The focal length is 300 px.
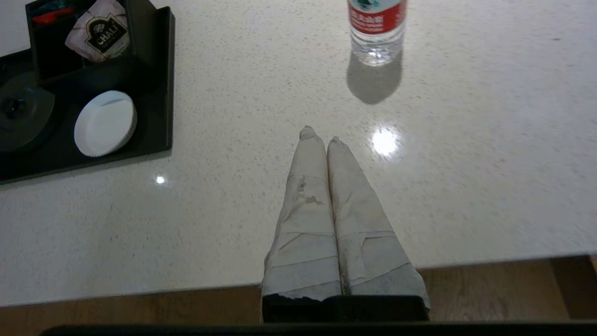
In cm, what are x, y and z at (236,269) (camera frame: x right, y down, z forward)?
(-7.6, 11.5, 34.8)

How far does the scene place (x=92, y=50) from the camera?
0.409m

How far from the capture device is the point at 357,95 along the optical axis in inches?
14.52

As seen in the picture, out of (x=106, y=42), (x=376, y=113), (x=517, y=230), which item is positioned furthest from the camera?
(x=106, y=42)

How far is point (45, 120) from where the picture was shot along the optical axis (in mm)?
454

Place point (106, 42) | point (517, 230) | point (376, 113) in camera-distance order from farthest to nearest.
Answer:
1. point (106, 42)
2. point (376, 113)
3. point (517, 230)

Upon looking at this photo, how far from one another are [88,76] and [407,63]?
1.417 ft

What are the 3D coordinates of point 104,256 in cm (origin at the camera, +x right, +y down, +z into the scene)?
(-26.1, 11.4, 39.3)

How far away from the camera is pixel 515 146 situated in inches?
12.22

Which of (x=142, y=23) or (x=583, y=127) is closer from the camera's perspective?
(x=583, y=127)

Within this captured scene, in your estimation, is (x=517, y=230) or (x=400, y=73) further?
(x=400, y=73)

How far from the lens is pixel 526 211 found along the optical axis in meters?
0.293

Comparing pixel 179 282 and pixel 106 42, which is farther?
pixel 106 42

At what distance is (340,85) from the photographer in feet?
1.240

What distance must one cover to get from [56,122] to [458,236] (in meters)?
0.590

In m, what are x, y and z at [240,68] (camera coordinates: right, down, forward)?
(-0.086, -0.143, 0.423)

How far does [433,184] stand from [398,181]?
0.119 feet

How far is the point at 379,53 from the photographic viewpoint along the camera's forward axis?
0.350 m

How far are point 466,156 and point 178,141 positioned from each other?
36.1cm

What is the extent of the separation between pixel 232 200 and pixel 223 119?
11.4cm

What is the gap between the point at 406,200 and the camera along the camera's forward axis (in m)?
0.322

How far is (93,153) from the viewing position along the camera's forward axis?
1.375ft

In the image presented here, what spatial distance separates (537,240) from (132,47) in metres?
0.518
